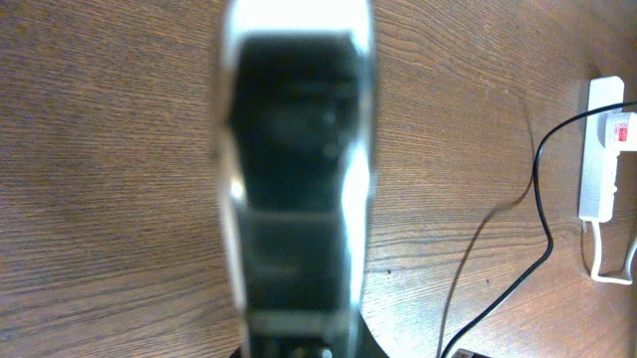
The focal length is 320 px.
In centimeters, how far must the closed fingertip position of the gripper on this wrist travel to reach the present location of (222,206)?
9.5

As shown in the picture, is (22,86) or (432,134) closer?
(22,86)

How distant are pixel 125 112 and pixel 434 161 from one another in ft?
0.739

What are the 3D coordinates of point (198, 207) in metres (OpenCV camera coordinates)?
(-0.062, 0.014, 0.167)

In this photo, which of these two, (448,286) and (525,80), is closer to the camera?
(448,286)

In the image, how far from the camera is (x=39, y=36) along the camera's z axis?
0.422 feet

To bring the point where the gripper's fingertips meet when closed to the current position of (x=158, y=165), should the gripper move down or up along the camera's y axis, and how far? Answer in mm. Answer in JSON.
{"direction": "up", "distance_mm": 41}

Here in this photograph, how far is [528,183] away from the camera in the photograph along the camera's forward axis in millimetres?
371

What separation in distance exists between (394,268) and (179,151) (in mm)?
179

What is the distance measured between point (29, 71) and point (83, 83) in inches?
0.68

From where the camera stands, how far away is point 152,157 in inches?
6.05

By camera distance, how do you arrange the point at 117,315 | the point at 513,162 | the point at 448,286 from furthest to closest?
the point at 513,162
the point at 448,286
the point at 117,315

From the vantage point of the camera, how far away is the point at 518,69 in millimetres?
345

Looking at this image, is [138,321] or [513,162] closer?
[138,321]

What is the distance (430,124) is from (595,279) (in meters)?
0.485

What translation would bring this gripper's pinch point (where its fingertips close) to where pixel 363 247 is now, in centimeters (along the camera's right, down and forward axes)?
(3.3, 1.5, 13.7)

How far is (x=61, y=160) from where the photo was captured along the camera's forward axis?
135 millimetres

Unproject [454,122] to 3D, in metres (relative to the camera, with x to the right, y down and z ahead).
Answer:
(0.120, -0.051, 0.285)

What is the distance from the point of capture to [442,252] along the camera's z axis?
0.286m

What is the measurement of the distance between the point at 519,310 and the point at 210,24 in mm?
431

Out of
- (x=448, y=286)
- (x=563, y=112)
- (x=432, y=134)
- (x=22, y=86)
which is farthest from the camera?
(x=563, y=112)

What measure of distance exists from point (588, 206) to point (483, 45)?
324 millimetres

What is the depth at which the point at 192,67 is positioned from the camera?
0.161 metres

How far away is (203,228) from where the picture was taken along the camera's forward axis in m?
0.169

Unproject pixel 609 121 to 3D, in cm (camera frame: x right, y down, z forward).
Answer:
(39.9, -8.0, 43.9)

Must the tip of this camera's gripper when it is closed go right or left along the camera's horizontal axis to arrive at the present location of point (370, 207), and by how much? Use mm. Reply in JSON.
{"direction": "right", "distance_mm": 38}

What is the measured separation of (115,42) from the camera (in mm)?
143
